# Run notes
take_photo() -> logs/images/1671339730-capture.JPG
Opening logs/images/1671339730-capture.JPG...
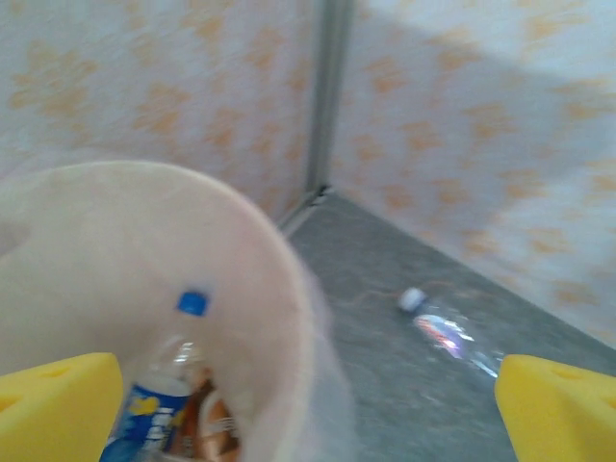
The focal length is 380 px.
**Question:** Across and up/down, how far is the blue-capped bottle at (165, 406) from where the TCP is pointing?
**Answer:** Shift it 13.7 cm to the left and 23.6 cm down.

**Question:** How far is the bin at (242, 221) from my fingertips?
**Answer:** That's about 18.7 cm.

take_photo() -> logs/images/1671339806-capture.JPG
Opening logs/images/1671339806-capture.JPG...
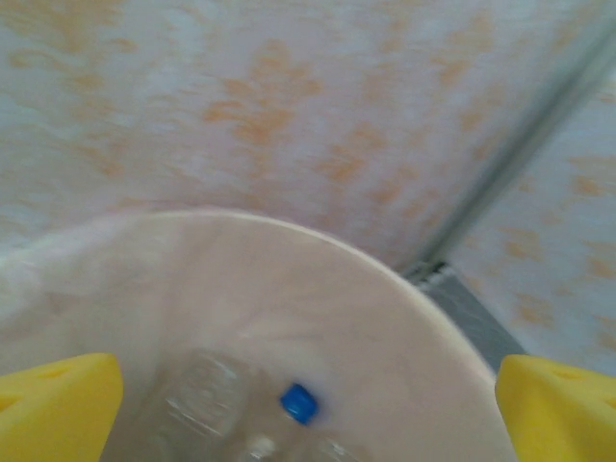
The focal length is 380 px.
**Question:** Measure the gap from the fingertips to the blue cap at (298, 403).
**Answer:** 22.7 cm, roughly.

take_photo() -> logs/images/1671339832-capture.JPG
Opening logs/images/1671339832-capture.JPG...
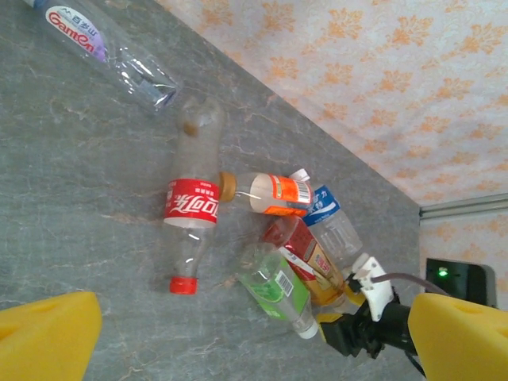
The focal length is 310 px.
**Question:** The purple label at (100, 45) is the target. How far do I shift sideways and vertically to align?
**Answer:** I'd say 16.4 cm to the left and 6.8 cm up.

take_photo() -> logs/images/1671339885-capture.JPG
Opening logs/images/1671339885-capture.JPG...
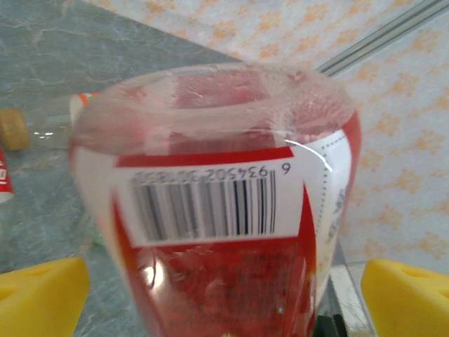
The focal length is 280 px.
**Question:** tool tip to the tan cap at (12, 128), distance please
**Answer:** 25.9 cm.

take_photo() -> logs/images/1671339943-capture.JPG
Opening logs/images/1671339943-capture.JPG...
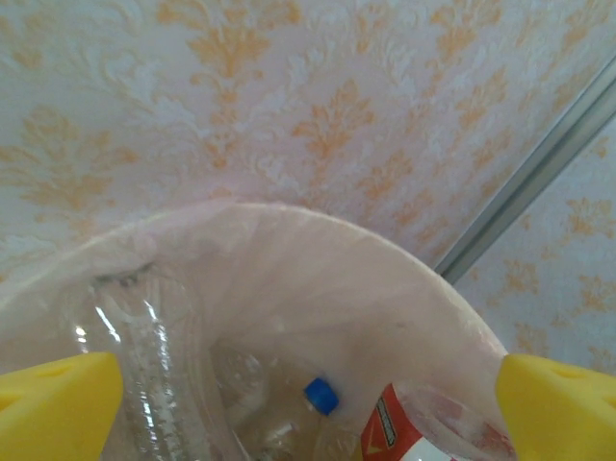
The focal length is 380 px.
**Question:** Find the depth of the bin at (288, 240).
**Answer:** Somewhere near 24.7 cm.

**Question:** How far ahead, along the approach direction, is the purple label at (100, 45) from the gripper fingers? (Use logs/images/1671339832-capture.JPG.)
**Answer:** Looks like 29.0 cm.

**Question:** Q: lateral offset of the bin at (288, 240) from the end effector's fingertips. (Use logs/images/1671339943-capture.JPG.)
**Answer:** Should be 1.3 cm to the left.

